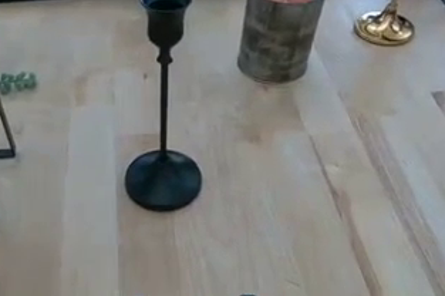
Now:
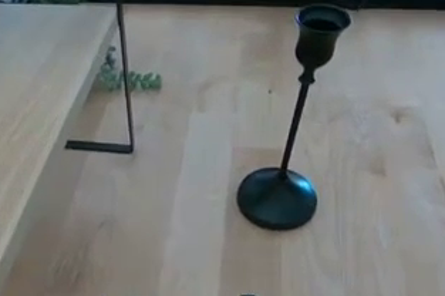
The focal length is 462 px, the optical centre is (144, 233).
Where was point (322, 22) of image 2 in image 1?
[165, 2]
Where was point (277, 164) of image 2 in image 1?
[157, 146]
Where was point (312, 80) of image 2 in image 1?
[170, 59]
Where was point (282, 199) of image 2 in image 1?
[168, 180]
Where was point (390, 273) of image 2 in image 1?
[276, 234]
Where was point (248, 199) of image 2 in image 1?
[135, 186]
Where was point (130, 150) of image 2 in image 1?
[11, 154]
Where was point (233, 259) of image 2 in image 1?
[129, 246]
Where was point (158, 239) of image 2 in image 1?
[52, 240]
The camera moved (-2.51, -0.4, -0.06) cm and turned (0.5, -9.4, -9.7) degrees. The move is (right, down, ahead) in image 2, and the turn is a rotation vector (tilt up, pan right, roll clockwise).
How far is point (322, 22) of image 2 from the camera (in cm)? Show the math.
Same point in image 1: (165, 2)
Lens distortion: small
Without the rotation = (165, 2) rotated by (-0.5, 9.4, 9.7) degrees = (281, 14)
Disparity in x = 281 − 322 = -41 px
Pixels from centre = 281 − 144 = 137 px
Depth = (focal length × move right − pixels from centre × move ahead) ÷ disparity = (462 × (-2.51) − 137 × (-0.06)) ÷ (-41) = (-1159.62 − (-8.22)) ÷ (-41) = -1151.4 ÷ (-41) = 28.1 cm
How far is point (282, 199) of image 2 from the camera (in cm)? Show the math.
Same point in image 1: (168, 180)
Lens distortion: small
Without the rotation = (168, 180) rotated by (-0.5, 9.4, 9.7) degrees = (253, 194)
Disparity in x = 253 − 282 = -29 px
Pixels from centre = 253 − 144 = 109 px
Depth = (focal length × move right − pixels from centre × move ahead) ÷ disparity = (462 × (-2.51) − 109 × (-0.06)) ÷ (-29) = (-1159.62 − (-6.54)) ÷ (-29) = -1153.08 ÷ (-29) = 39.8 cm
